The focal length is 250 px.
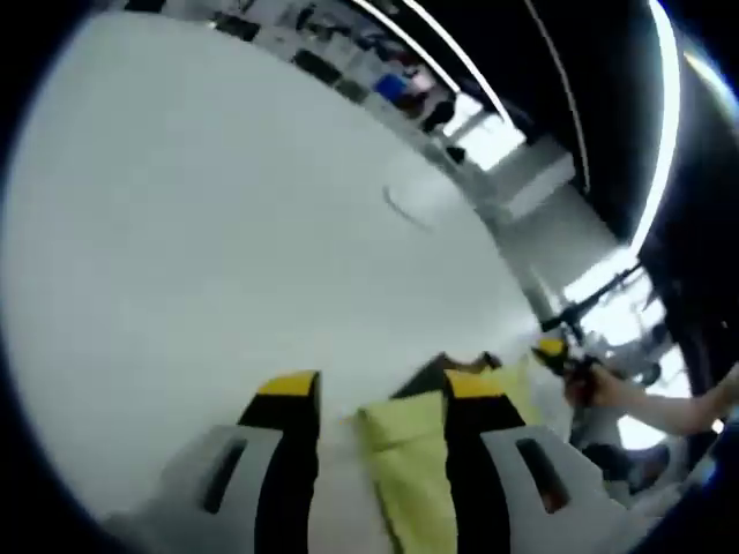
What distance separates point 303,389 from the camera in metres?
0.09

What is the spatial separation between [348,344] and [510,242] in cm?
547.7

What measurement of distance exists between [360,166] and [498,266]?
2.004ft

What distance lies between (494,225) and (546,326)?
2770mm

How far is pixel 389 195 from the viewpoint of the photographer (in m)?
0.44

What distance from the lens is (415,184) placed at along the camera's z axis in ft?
2.04

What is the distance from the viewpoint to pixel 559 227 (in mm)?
4017

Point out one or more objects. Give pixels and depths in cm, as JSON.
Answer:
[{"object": "yellow-green garment", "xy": [403, 462], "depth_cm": 14.6}, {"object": "white table", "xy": [209, 208], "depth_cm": 16.3}]

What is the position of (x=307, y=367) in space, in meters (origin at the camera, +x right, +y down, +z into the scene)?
(-0.049, 0.067, 0.156)

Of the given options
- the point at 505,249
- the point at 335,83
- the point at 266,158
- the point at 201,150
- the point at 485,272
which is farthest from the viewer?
the point at 505,249

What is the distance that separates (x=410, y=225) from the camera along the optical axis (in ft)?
1.40

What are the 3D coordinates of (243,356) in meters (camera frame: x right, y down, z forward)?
(-0.084, 0.053, 0.129)

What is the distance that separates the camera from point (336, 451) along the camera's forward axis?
12.6 cm

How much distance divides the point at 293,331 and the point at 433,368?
5.87 inches

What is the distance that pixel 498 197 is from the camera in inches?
154.15

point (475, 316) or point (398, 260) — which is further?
point (475, 316)

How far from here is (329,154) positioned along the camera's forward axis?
0.37 metres

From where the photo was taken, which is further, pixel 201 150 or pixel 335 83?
pixel 335 83
